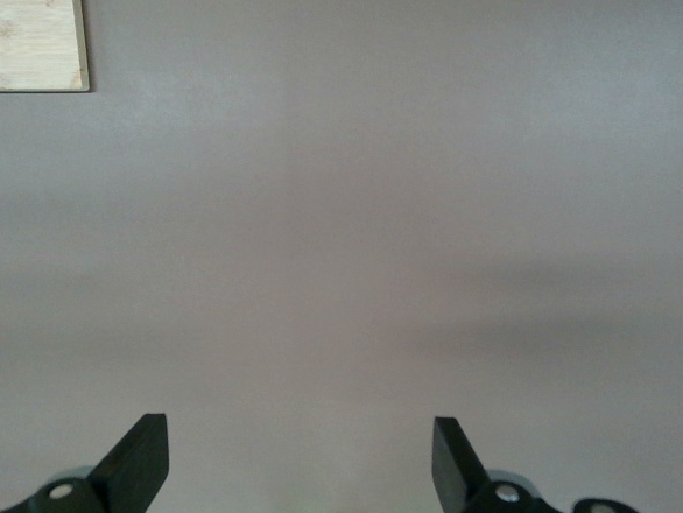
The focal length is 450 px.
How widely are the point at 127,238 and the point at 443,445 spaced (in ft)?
1.75

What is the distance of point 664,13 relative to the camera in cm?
50.1

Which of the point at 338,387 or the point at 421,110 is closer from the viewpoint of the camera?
the point at 421,110

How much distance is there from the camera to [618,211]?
1.784ft

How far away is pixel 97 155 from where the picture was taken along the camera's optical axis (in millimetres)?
545

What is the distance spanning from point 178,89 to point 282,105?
124 mm

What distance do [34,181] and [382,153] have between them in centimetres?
43.3

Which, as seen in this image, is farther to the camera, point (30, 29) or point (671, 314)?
point (671, 314)

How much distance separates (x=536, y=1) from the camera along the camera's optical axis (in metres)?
0.50

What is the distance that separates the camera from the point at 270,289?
0.57 metres

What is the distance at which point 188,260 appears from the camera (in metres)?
0.57

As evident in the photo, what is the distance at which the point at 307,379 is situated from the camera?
597mm

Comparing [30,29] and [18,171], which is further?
[18,171]

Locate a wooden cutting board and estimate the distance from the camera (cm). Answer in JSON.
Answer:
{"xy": [18, 32], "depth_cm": 51.5}

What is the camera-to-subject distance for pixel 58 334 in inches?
23.34

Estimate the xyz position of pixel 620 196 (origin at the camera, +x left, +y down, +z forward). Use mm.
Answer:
(-333, -72, 540)

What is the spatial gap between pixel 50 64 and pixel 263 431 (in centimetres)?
53.0

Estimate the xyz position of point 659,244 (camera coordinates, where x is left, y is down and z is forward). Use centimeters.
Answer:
(-38.6, -1.5, 55.0)
